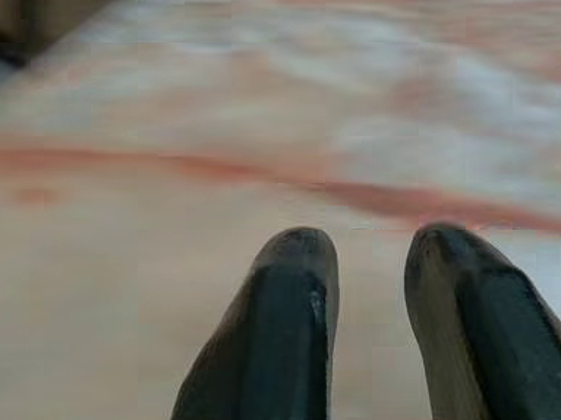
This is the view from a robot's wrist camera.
Query: Guess how far the surface at 378,66 is from the lens. Give it in centimeters.
Result: approximately 25.4 cm
Query: The surface at 273,5 is further than the surface at 239,190 by how much, in centimeters?
Result: approximately 11.3 cm
Query: What's the 3D distance the surface at 378,66 to the surface at 66,111, in centimeters?
Result: approximately 13.1 cm
Query: what is distance of the surface at 541,233 to the camera
Give it in centimeters.
Result: approximately 17.1 cm
Query: Is the surface at 497,176 farther from the camera than the surface at 66,111, or is it the other way around?
Result: the surface at 66,111
